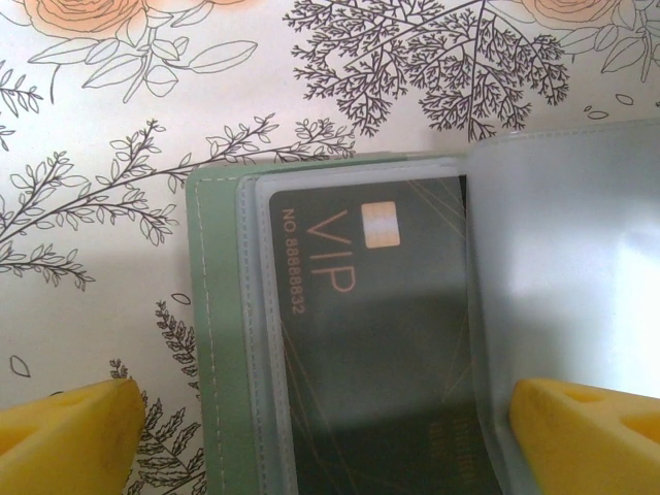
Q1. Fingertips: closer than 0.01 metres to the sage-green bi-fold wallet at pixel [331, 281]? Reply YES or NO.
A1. NO.

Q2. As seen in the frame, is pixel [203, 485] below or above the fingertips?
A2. Below.

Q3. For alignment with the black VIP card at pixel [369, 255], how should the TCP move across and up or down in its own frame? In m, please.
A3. right: 0.007 / up: 0.028

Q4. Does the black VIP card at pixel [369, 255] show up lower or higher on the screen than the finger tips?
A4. Higher.

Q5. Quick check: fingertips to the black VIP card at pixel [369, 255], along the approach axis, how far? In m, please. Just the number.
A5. 0.017

